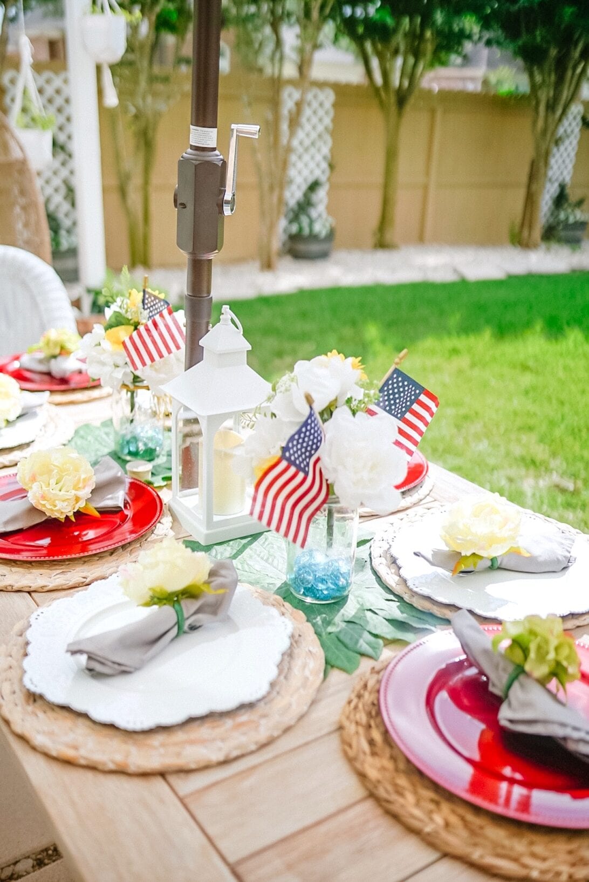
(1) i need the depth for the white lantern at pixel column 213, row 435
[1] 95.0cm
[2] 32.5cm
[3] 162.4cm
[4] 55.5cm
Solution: [3]
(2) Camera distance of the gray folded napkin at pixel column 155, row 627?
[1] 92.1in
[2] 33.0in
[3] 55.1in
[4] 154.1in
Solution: [3]
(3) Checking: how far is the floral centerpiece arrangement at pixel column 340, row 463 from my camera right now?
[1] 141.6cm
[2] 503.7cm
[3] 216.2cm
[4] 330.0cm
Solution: [1]
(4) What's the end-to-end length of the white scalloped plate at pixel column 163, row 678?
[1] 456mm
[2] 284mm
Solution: [2]
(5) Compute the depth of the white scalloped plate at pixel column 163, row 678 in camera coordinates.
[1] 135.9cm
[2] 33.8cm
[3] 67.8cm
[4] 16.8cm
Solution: [1]
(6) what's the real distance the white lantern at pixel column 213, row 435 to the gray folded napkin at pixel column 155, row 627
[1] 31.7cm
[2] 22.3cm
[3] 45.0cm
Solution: [1]
